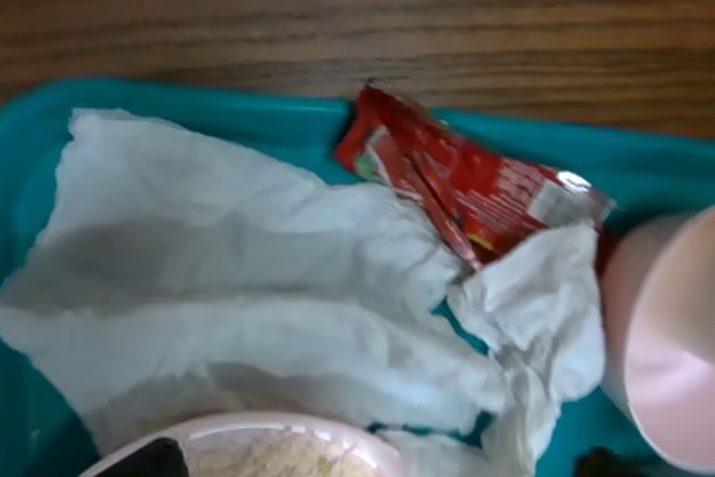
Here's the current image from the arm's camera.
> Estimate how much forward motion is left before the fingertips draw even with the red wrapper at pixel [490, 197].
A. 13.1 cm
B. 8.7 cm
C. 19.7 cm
A. 13.1 cm
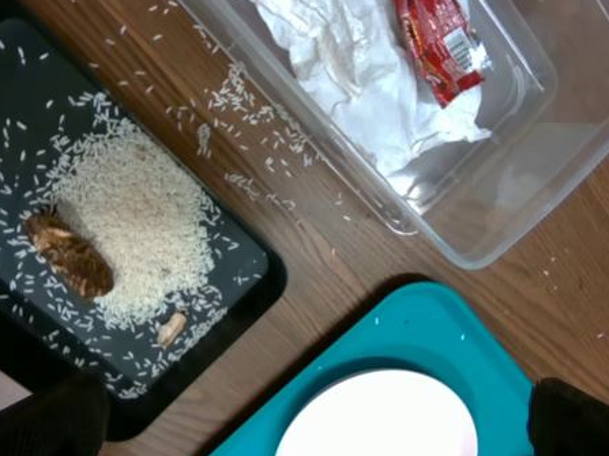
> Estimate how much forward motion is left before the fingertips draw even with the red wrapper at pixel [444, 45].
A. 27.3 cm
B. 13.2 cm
A. 27.3 cm
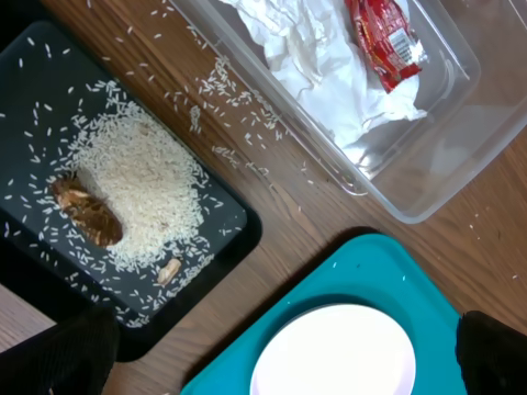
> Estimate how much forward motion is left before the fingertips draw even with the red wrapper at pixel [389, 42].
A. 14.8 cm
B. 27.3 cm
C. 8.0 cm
B. 27.3 cm
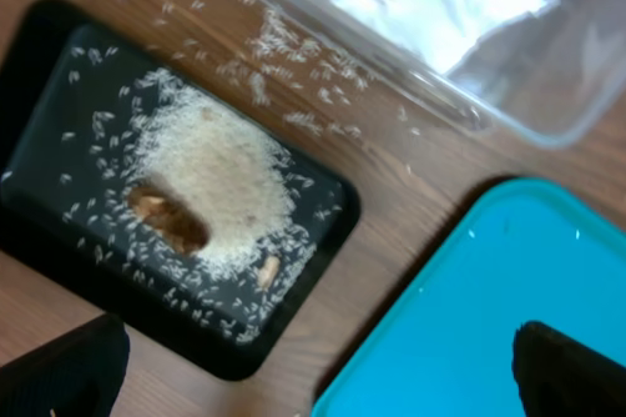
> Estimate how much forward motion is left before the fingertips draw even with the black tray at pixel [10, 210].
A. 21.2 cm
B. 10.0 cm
A. 21.2 cm
